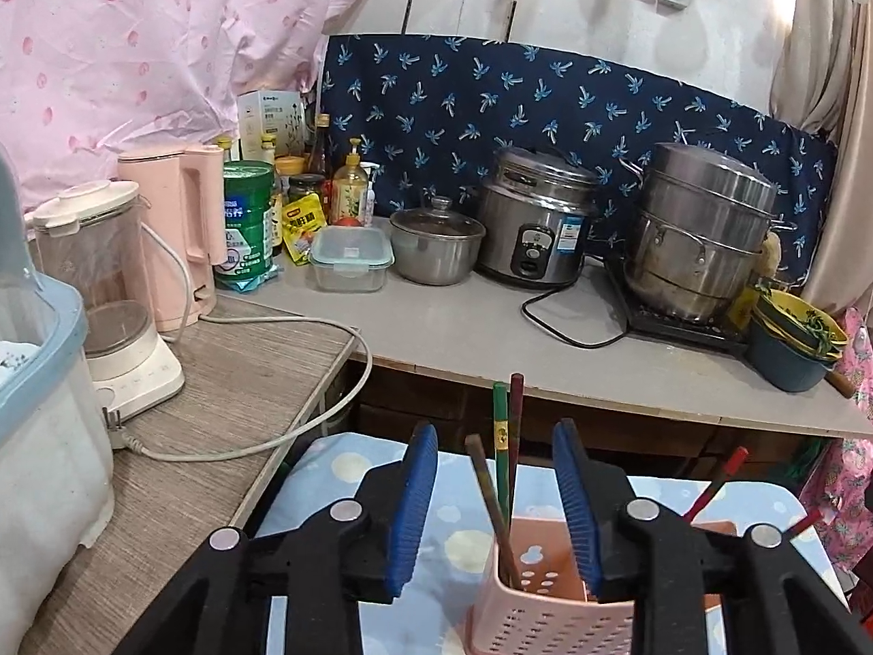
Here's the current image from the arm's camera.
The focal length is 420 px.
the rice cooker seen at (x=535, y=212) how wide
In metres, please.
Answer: 0.226 metres
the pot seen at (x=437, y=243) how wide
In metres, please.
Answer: 0.173 metres
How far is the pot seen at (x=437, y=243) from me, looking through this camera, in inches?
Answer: 29.3 inches
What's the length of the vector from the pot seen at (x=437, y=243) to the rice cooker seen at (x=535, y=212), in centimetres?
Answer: 19.2 centimetres
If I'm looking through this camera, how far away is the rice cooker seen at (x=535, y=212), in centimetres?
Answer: 76.7 centimetres
